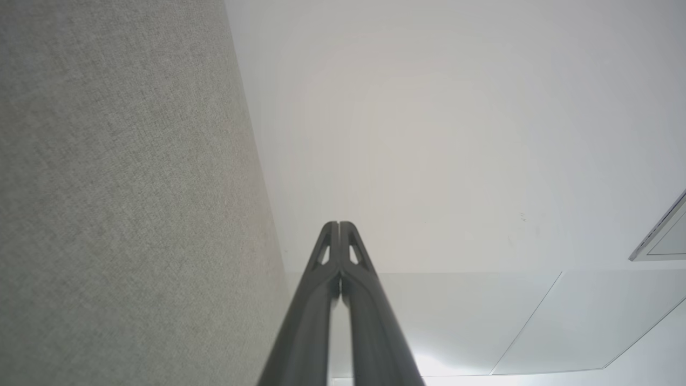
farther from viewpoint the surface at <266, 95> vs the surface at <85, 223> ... the surface at <266, 95>
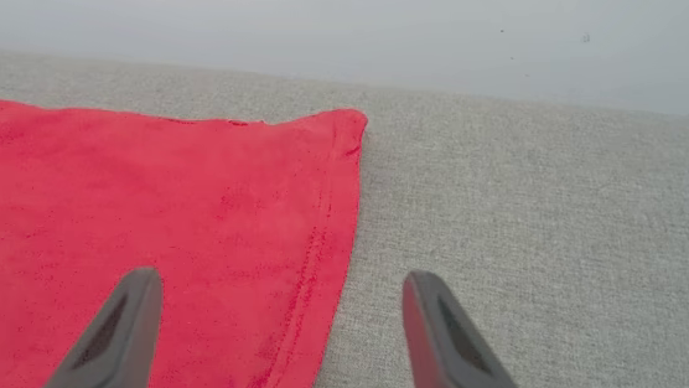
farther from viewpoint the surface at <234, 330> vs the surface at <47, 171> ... the surface at <47, 171>
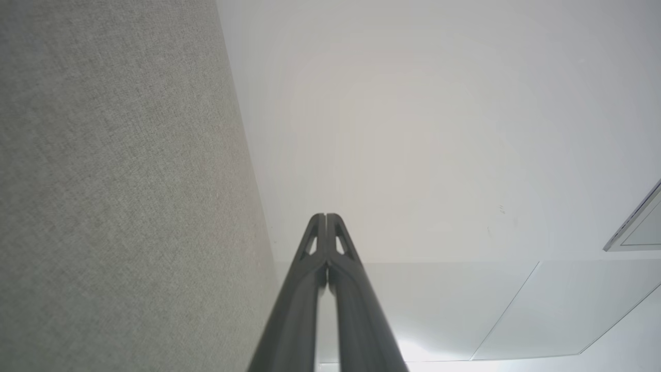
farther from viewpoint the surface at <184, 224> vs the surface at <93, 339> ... the surface at <184, 224>
